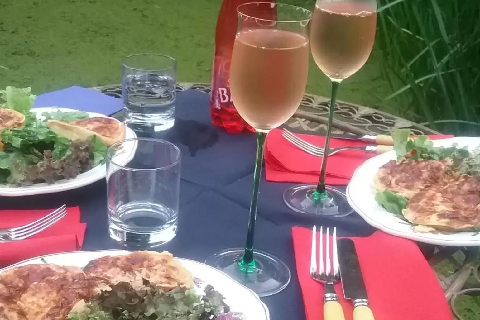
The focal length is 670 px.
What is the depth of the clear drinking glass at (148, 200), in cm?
75.6
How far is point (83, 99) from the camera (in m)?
1.08
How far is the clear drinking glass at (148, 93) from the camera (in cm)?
103.4
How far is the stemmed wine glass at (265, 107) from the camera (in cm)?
69.4
